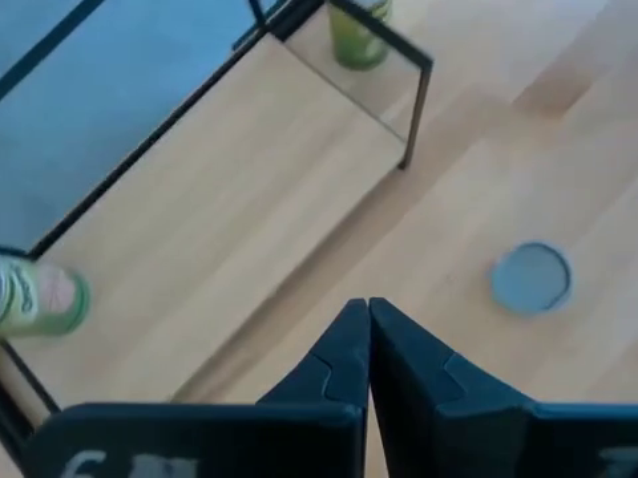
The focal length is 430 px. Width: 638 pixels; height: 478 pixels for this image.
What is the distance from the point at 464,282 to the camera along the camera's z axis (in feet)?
1.390

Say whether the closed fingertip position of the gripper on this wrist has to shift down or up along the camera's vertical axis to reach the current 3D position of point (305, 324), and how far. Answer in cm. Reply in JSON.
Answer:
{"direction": "down", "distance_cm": 6.6}

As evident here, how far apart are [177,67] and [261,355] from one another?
136.4 cm

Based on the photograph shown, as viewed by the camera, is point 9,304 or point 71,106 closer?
point 9,304

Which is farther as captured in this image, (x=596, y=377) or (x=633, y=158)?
(x=633, y=158)

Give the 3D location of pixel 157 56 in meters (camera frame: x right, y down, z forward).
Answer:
(-0.572, -0.647, 1.526)

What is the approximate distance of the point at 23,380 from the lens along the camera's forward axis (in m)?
0.450

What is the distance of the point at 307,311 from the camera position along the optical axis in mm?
435

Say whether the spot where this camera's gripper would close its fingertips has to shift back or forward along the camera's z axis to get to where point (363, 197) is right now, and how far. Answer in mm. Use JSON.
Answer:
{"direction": "forward", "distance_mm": 299}

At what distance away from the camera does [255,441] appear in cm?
3.6

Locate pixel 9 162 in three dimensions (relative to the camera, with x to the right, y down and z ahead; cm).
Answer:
(-108.7, -26.9, 151.0)

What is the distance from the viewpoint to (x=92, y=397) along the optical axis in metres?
0.396

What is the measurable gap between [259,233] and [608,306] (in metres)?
0.339

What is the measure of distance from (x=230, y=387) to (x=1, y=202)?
1.482 m

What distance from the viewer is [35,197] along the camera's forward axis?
146.6 cm

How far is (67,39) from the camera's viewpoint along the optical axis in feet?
5.240

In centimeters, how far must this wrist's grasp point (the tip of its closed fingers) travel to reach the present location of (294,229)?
30.2

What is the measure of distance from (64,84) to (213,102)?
1.432 meters

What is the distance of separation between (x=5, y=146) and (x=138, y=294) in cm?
150.7

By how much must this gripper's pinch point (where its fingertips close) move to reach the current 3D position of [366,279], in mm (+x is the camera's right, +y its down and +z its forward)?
(37, 21, 325)

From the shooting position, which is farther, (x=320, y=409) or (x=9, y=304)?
(x=9, y=304)

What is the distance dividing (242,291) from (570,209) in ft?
1.096

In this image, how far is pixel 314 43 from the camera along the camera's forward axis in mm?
499

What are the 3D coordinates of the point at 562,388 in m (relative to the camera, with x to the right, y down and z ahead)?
(0.226, 0.139, 0.392)

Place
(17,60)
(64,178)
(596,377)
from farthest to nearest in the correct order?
(17,60) > (64,178) > (596,377)

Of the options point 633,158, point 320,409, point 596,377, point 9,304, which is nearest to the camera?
point 320,409

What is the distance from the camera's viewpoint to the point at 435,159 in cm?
45.4
